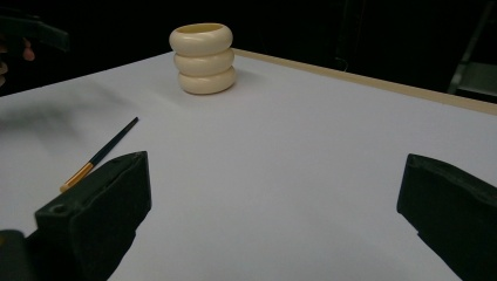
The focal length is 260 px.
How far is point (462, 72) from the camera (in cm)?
133.9
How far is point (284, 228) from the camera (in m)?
0.213
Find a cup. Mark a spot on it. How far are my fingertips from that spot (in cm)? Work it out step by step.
Where the fingertips would meet: pixel (268, 155), depth ~ 11.2 cm
Cup: pixel (201, 41), depth ~ 38.5 cm
Forward = object depth - fingertip depth = 38.5 - 11.2 = 27.3 cm
Right of the fingertips ~ -8.0 cm
Down from the fingertips ~ -15.6 cm
Total distance = sqrt(forward**2 + right**2 + down**2) = sqrt(27.3**2 + (-8.0)**2 + (-15.6)**2) = 32.4 cm
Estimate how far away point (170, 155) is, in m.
0.307
